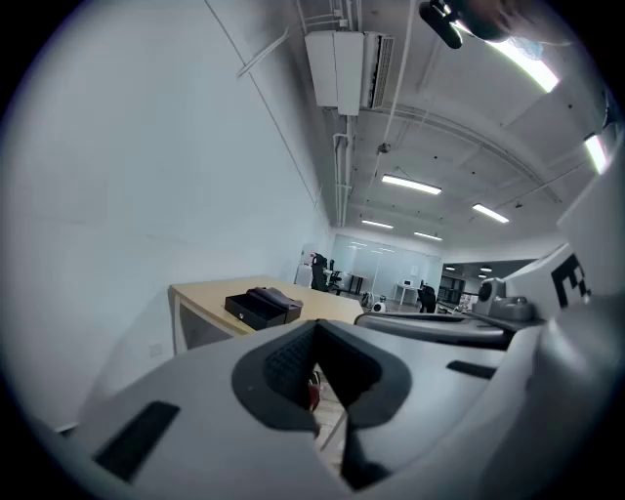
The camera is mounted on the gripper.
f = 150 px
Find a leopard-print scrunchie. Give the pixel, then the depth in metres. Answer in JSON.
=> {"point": null, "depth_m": null}
